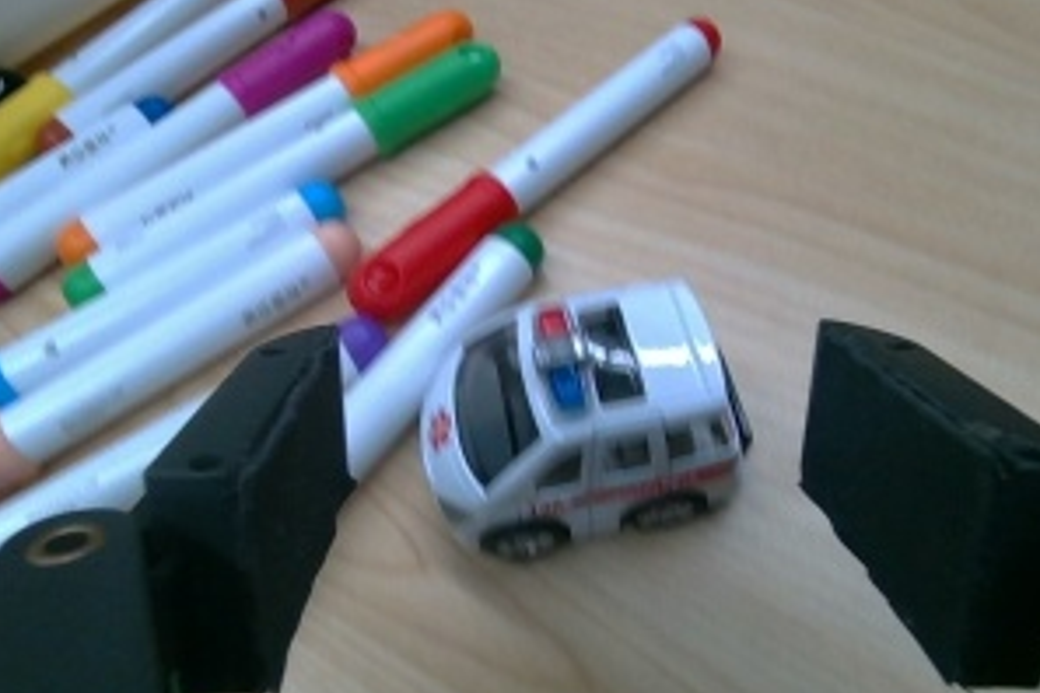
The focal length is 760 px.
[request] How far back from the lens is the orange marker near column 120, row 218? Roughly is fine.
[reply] Approx. 20 cm.
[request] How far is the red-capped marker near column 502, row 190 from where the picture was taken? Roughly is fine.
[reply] Approx. 19 cm.
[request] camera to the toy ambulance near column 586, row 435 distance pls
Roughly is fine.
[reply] Approx. 13 cm.
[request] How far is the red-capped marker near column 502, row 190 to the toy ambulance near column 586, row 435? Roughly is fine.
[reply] Approx. 8 cm.
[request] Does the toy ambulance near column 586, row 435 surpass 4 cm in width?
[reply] Yes.
